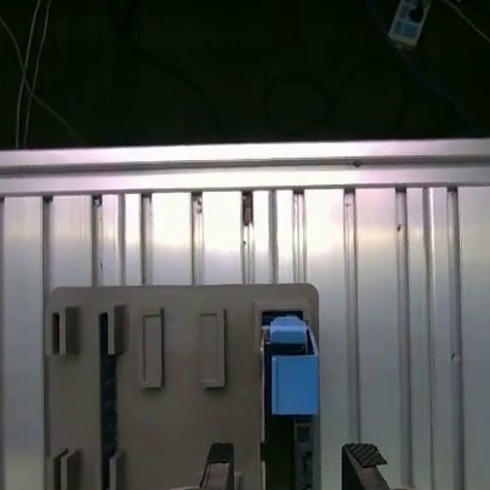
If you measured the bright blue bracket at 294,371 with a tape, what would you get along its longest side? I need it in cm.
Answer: 4.3 cm
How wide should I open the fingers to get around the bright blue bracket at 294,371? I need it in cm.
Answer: 2.0 cm
